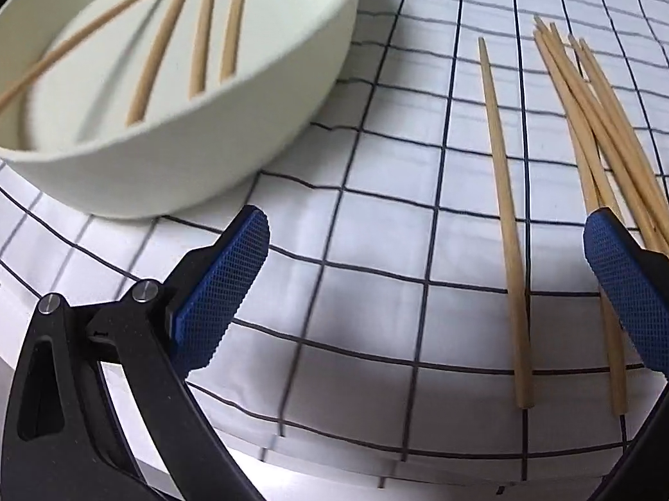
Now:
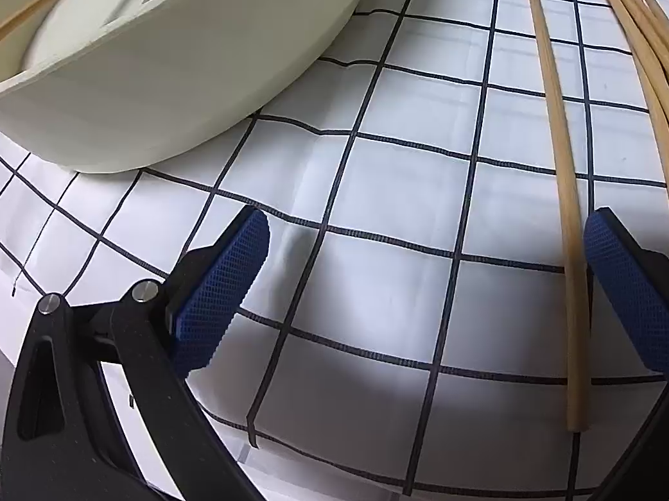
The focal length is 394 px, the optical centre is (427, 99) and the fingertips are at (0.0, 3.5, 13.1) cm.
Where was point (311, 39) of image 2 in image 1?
[306, 112]
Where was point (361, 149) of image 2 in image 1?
[348, 201]
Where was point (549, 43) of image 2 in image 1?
[496, 109]
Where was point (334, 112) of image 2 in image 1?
[324, 170]
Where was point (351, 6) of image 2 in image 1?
[335, 78]
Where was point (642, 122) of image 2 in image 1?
[572, 175]
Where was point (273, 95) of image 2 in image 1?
[274, 156]
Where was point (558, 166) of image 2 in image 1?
[502, 213]
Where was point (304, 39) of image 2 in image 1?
[301, 113]
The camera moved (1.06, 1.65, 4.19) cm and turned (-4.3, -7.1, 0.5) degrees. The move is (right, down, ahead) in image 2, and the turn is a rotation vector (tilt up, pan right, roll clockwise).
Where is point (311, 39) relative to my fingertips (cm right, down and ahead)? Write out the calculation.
Same point in image 1: (306, 112)
Lens distortion: small
Without the rotation = (306, 112) rotated by (4.3, 7.1, -0.5) degrees = (358, 83)
Shift in x = 358 - 311 = 47 px
Pixels from centre = 358 - 427 = -69 px
Depth = (focal length * move right - pixels from centre * move ahead) / shift = (394 * 1.06 - (-69) * 4.19) / 47 = (417.64 - (-289.11)) / 47 = 706.75 / 47 = 15.0 cm
Right of the camera ≈ -4.6 cm
Down from the camera ≈ -2.4 cm
Offset = (right, down, depth) - fingertips = (-4.6, -2.4, 15.0) - (0.0, 3.5, 13.1) = (-4.6, -5.9, 1.9) cm
Is that point where the fingertips would close? no
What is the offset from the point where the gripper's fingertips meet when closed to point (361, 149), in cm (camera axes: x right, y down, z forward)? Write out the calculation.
Same point in image 1: (348, 201)
Lens distortion: small
Without the rotation = (348, 201) rotated by (4.3, 7.1, -0.5) degrees = (399, 169)
Shift in x = 399 - 361 = 38 px
Pixels from centre = 399 - 427 = -28 px
Depth = (focal length * move right - pixels from centre * move ahead) / shift = (394 * 1.06 - (-28) * 4.19) / 38 = (417.64 - (-117.32)) / 38 = 534.96 / 38 = 14.1 cm
Right of the camera = (x - centre x) * depth / focal length = (361 - 427) * 14.1 / 394 = -2.4 cm
Down from the camera = (y - centre y) * depth / focal length = (149 - 99) * 14.1 / 394 = 1.8 cm
Offset = (right, down, depth) - fingertips = (-2.4, 1.8, 14.1) - (0.0, 3.5, 13.1) = (-2.4, -1.7, 1.0) cm
Is that point where the fingertips would close? maybe
